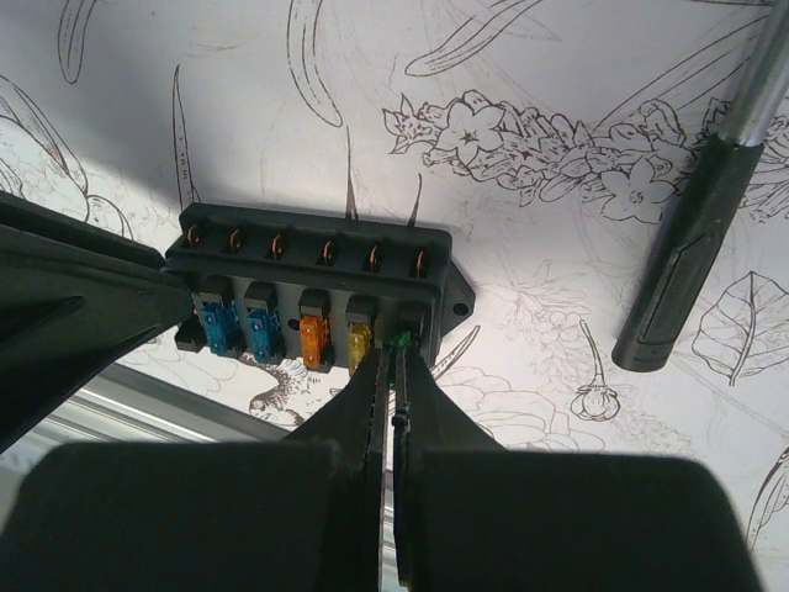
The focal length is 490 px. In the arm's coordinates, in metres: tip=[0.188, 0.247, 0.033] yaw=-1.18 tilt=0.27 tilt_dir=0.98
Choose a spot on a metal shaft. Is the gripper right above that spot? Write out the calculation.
Metal shaft: at (762, 86)
Where the gripper would land: (384, 339)
Gap right in the picture ≈ 0.088 m
Gap up in the picture ≈ 0.076 m
Picture right, in the arm's axes = (cos(yaw), sin(yaw)) = (cos(-1.18), sin(-1.18)) = (0.381, -0.925)
Picture up, in the arm's axes = (-sin(yaw), cos(yaw)) = (0.925, 0.381)
Move = gap right × picture right + gap up × picture up = 0.088 × (0.381, -0.925) + 0.076 × (0.925, 0.381) = (0.104, -0.052) m
Goal = tip + move = (0.188, 0.247) + (0.104, -0.052) = (0.292, 0.195) m
Distance to move = √(0.104² + (-0.052)²) = 0.116 m
Lined up (within 0.02 m)? 0.116 ≥ 0.02, so no
